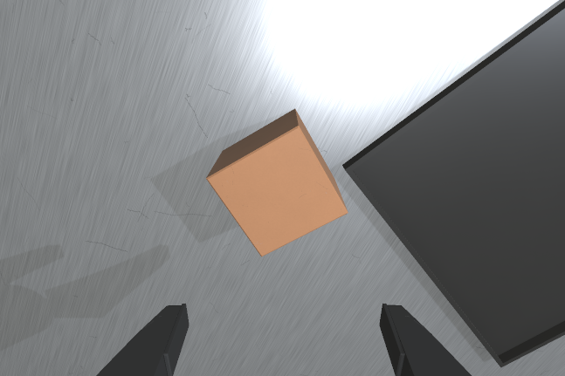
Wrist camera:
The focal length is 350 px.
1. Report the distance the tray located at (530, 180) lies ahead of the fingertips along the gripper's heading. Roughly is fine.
approximately 13 cm
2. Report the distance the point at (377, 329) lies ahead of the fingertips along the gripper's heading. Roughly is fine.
approximately 12 cm
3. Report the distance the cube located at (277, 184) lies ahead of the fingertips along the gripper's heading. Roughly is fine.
approximately 8 cm
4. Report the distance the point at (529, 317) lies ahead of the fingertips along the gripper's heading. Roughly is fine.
approximately 12 cm
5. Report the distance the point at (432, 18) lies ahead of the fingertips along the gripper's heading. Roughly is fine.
approximately 14 cm
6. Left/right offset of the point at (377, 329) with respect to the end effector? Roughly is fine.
8 cm right
